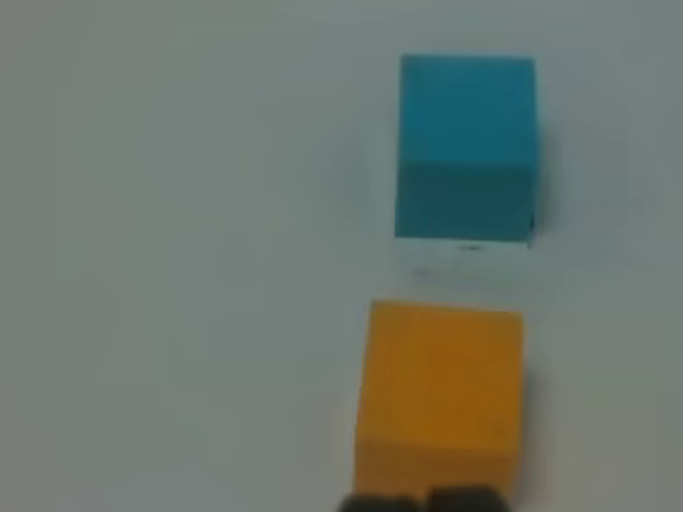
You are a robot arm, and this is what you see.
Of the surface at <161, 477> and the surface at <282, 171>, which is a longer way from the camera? Looks like the surface at <282, 171>.
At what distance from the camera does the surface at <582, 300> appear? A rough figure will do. 42 cm.
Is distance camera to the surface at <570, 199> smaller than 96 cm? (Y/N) Y
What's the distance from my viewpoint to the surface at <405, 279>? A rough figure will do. Depth: 42 cm.
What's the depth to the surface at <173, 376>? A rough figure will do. 40 cm.
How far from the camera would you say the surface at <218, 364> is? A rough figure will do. 41 cm from the camera.
